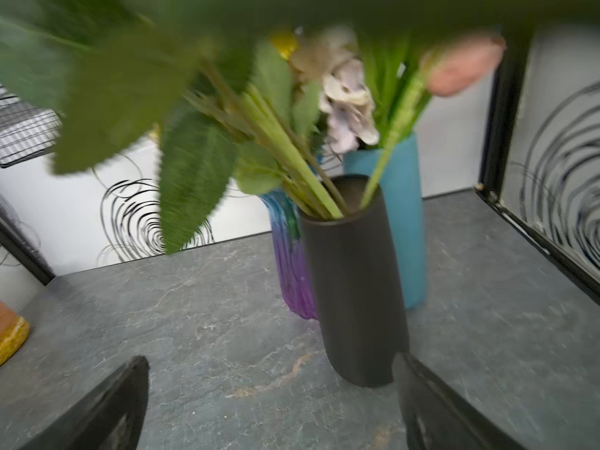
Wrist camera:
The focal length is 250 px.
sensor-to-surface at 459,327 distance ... 0.330 metres.
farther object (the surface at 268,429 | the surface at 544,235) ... The surface at 544,235.
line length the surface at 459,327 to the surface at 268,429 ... 0.253 metres.
